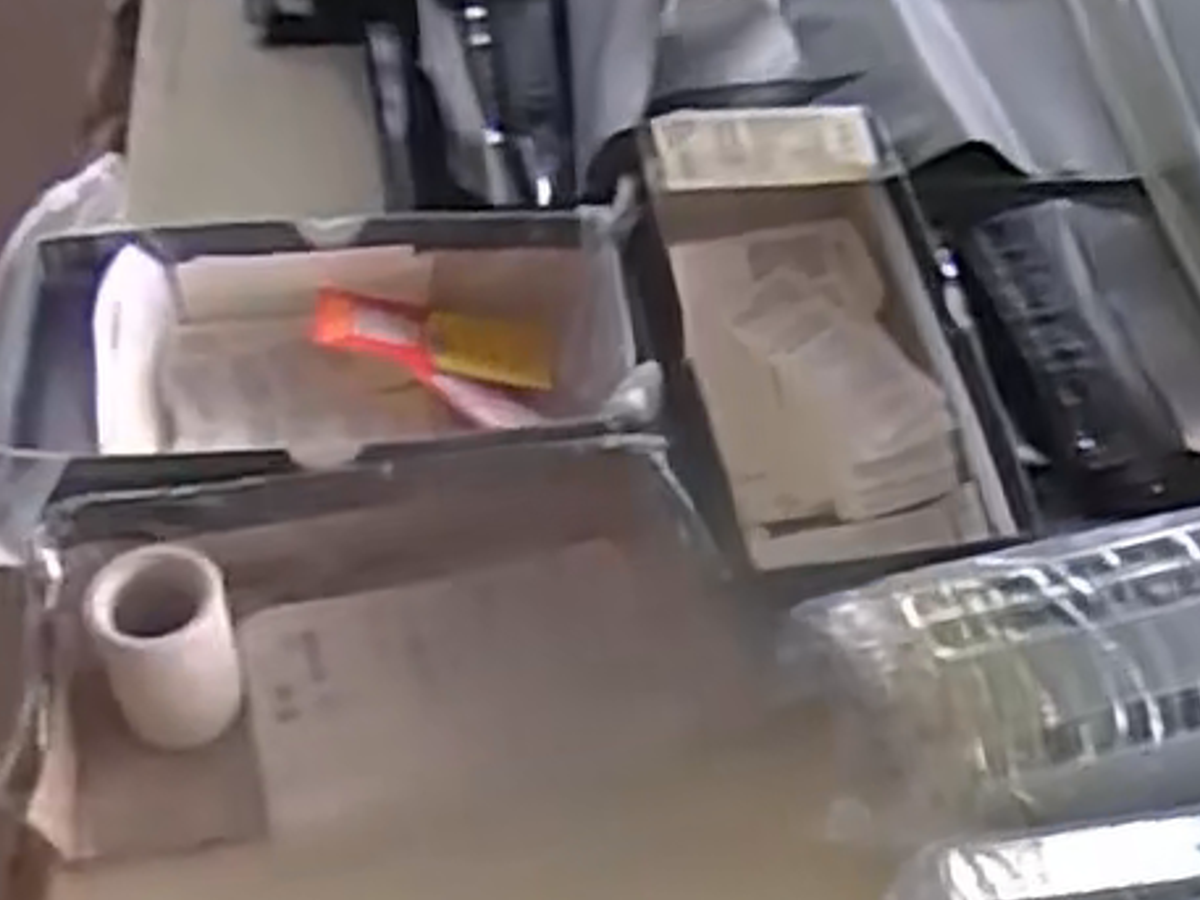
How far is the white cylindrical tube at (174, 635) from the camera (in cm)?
54.1
